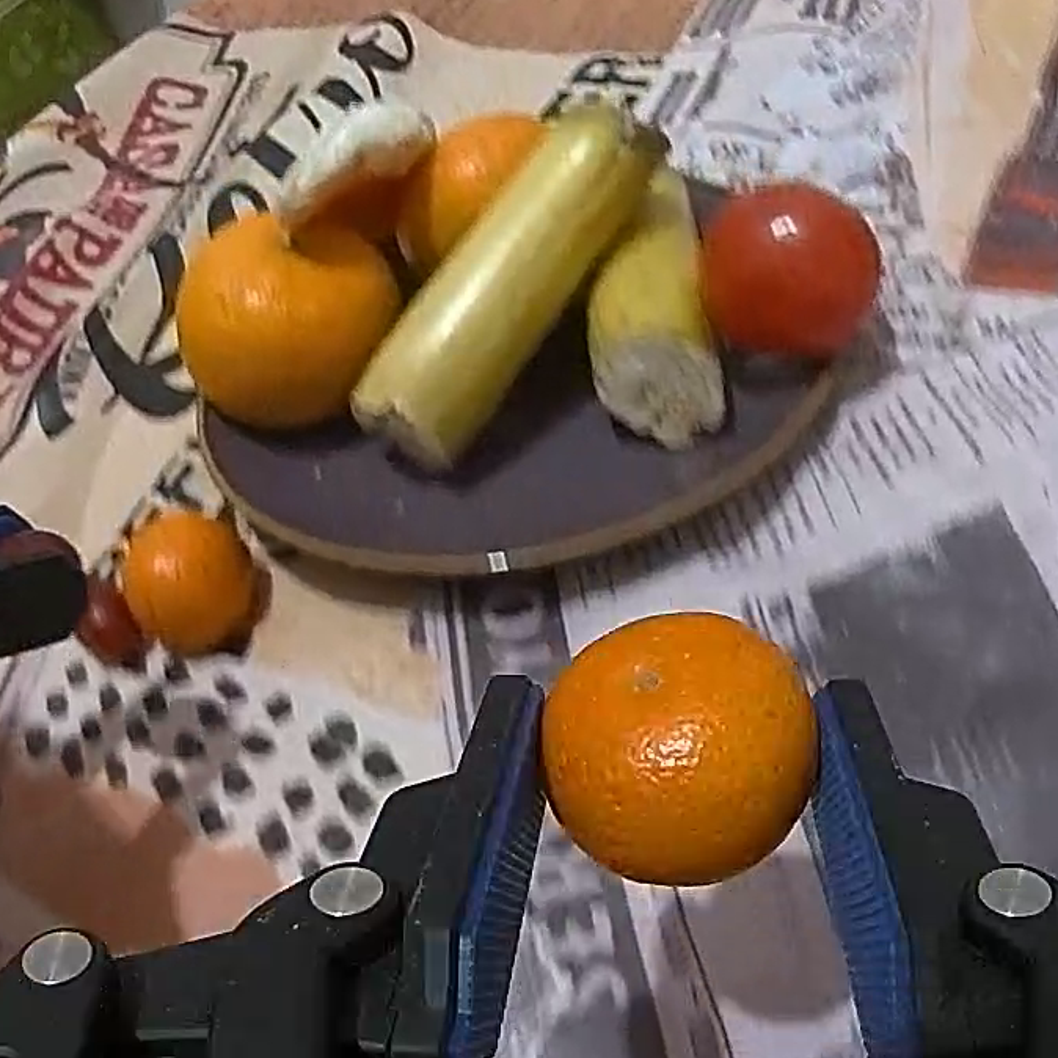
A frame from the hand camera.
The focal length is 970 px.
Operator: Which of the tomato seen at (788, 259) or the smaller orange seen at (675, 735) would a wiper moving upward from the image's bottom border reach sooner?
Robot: The smaller orange.
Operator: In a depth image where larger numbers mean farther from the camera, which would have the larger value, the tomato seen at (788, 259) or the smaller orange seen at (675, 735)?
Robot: The tomato.
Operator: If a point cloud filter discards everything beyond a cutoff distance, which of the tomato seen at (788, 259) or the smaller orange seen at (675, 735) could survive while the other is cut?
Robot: The smaller orange.
